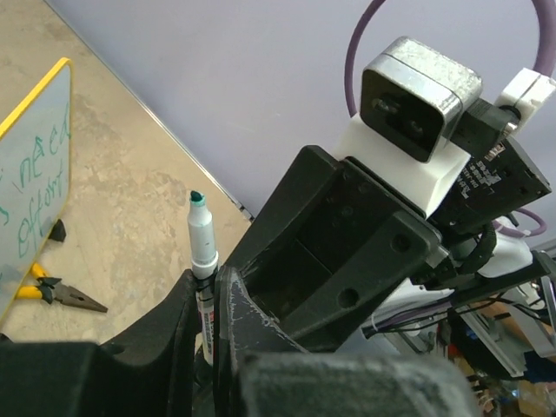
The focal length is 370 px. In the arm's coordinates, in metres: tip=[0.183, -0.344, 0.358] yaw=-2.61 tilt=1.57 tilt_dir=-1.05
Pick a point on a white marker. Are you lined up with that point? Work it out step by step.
White marker: at (201, 236)
Going straight down, the gripper lands: below the image
Error right in the image ~ -0.021 m
Error up in the image ~ -0.005 m (measured in the arm's xy plane; from this camera angle, the point appears above the landing spot)
Image right, in the arm's axes = (cos(yaw), sin(yaw)) = (cos(-2.61), sin(-2.61)) = (-0.862, -0.507)
Image up, in the arm's axes = (-sin(yaw), cos(yaw)) = (0.507, -0.862)
Move = error right * image right + error up * image up = -0.021 * (-0.862, -0.507) + (-0.005) * (0.507, -0.862) = (0.016, 0.015) m
Goal = tip + move = (0.183, -0.344) + (0.016, 0.015) = (0.199, -0.329) m
Distance to move = sqrt(0.016**2 + 0.015**2) = 0.022 m
Lined up (within 0.02 m)? 0.022 >= 0.02, so no
